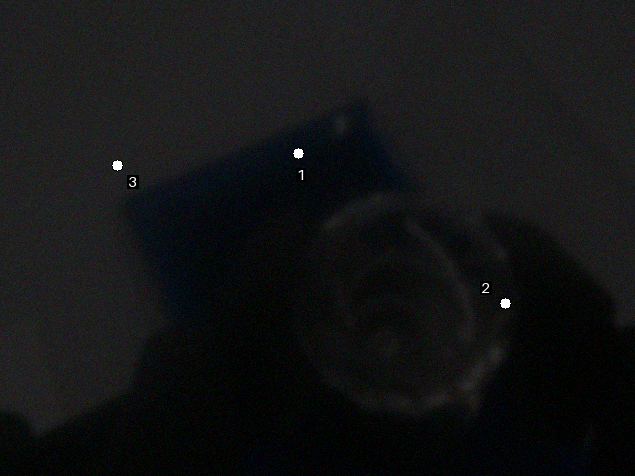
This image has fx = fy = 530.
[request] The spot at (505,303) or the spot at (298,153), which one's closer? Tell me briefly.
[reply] Should be the spot at (505,303).
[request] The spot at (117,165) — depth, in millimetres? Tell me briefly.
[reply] Approximately 186 millimetres.
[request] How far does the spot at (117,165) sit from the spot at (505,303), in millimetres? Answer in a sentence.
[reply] It comes to 147 millimetres.
